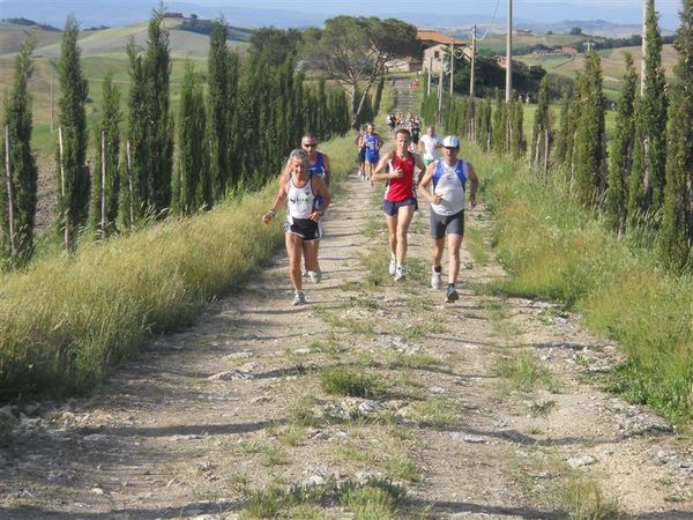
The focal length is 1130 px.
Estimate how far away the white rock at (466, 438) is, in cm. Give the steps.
Edges: (450, 435), (486, 441)
Real size ≈ 24.5 cm
Apparent size = √((486 − 450)² + (441 − 435)²) = 36 px
Depth = focal length × real size / apparent size = 1130 × 24.5 / 36 = 769.0 cm
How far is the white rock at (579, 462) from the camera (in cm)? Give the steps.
Edges: (567, 463), (596, 459)
Real size ≈ 18.3 cm
Apparent size = √((596 − 567)² + (463 − 459)²) = 29 px
Depth = focal length × real size / apparent size = 1130 × 18.3 / 29 = 713.1 cm
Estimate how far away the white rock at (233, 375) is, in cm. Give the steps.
Edges: (209, 376), (253, 375)
Real size ≈ 35.0 cm
Apparent size = √((253 − 209)² + (376 − 375)²) = 44 px
Depth = focal length × real size / apparent size = 1130 × 35.0 / 44 = 898.9 cm
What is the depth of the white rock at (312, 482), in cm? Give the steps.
Edges: (301, 484), (326, 481)
Real size ≈ 13.9 cm
Apparent size = √((326 − 301)² + (484 − 481)²) = 25 px
Depth = focal length × real size / apparent size = 1130 × 13.9 / 25 = 628.3 cm
